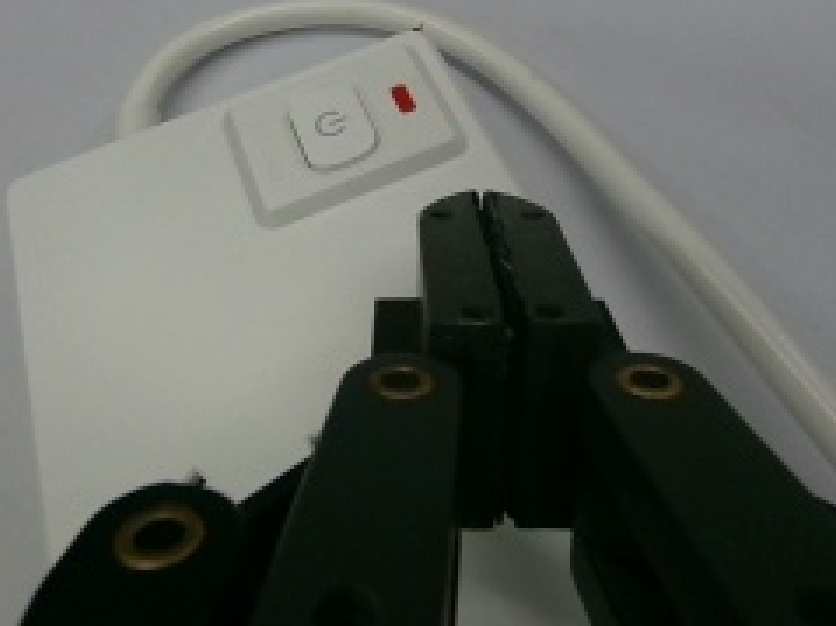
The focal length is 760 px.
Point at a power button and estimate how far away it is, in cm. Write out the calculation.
Location: (327, 113)
Opposite edges: (297, 140), (365, 112)
Size in the image = sqrt((365 - 297)^2 + (140 - 112)^2) = 74 px
Physical size: about 1.3 cm
Depth = focal length * physical size / size in the image = 760 * 1.3 / 74 = 13.4 cm
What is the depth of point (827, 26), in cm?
17.1
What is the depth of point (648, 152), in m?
0.157
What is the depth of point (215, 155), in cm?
13.8
